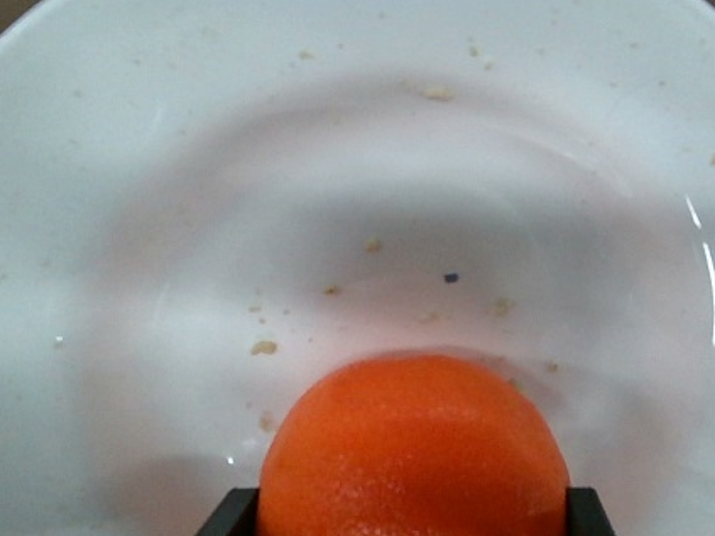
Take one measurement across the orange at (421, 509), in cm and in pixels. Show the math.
Physical size ≈ 6.5 cm
Opposite edges: (257, 509), (565, 509)
Size in pixels = 565 − 257 = 308 px
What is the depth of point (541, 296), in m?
0.17
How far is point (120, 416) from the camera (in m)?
0.17
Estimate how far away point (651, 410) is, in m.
0.18
